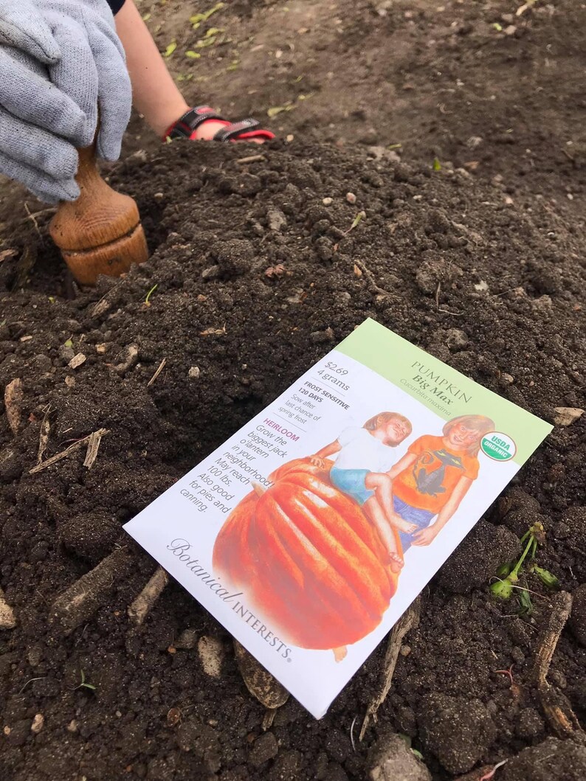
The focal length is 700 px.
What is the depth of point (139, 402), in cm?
25.9
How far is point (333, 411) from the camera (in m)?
0.258
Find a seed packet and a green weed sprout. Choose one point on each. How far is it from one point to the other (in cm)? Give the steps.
Seed packet: at (337, 507), depth ~ 23.1 cm
Green weed sprout: at (516, 568), depth ~ 23.0 cm
Difference in the image plane ~ 6.2 cm
Depth difference = 23.1 - 23.0 = 0.1 cm
Straight-line distance = sqrt(difference in the image plane**2 + depth difference**2) = sqrt(6.2**2 + 0.1**2) = 6.2 cm
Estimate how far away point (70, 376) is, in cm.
27.1
